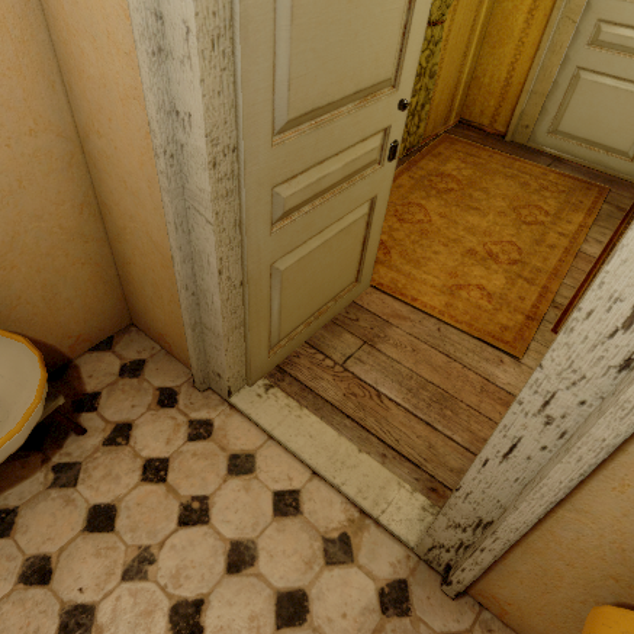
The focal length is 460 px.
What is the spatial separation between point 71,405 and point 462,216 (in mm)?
3108

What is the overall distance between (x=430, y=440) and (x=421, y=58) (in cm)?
297

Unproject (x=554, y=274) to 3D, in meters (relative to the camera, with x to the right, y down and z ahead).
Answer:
(1.68, -0.30, 3.36)

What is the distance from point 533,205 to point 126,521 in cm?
383

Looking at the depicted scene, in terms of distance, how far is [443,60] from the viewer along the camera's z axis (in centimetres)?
420

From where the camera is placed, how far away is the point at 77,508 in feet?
6.34

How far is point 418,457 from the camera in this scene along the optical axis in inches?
88.7

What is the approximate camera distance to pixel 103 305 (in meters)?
2.48

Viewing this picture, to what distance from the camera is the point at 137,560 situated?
1815mm

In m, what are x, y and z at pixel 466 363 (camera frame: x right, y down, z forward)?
(0.86, 0.27, 2.71)

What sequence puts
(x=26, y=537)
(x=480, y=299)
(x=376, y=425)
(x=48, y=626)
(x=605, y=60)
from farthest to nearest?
(x=605, y=60) > (x=480, y=299) > (x=376, y=425) > (x=26, y=537) > (x=48, y=626)

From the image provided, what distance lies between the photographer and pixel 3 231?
6.13 feet

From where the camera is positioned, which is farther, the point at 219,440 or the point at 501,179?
the point at 501,179

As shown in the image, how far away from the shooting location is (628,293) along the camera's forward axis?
2.87ft

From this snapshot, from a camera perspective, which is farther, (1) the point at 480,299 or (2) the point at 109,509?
(1) the point at 480,299

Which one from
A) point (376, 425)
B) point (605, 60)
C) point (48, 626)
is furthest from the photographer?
point (605, 60)

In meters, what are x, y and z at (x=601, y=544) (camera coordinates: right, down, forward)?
(0.75, 0.61, 1.26)

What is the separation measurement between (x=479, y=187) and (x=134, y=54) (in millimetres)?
3417

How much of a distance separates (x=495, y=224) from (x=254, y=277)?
256 cm

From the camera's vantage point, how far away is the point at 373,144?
7.18 feet

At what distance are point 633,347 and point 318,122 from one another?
1.32 meters

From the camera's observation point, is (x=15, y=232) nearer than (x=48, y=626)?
No

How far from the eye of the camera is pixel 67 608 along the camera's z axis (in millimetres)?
1678
